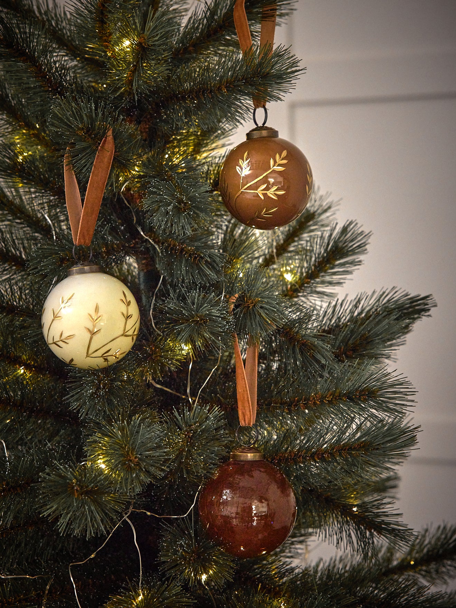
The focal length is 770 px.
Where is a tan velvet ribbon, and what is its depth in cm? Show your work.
Location: (246, 380)
Edges: (236, 293), (250, 425)
Size in pixels = √((250 − 236)² + (425 − 293)²) = 133 px
True size ≈ 10.9 cm
Distance from the camera = focal length × true size ÷ size in pixels = 770 × 10.9 ÷ 133 = 63.1 cm
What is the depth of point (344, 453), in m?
0.637
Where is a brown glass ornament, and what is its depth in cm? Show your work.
Location: (247, 506)
Edges: (245, 447), (251, 557)
Size in pixels = √((251 − 245)² + (557 − 447)²) = 110 px
True size ≈ 8.6 cm
Distance from the camera = focal length × true size ÷ size in pixels = 770 × 8.6 ÷ 110 = 60.2 cm
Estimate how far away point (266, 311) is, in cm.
60.7
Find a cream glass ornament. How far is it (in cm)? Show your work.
Location: (90, 318)
Edges: (86, 263), (95, 368)
Size in pixels = √((95 − 86)² + (368 − 263)²) = 105 px
True size ≈ 8.0 cm
Distance from the camera = focal length × true size ÷ size in pixels = 770 × 8.0 ÷ 105 = 58.7 cm
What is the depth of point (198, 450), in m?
0.591
